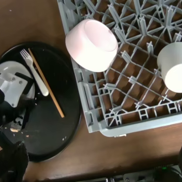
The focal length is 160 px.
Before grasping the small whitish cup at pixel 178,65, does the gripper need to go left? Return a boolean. False
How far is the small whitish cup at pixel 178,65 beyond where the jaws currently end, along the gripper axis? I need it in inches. About 7.7 in, forward only.
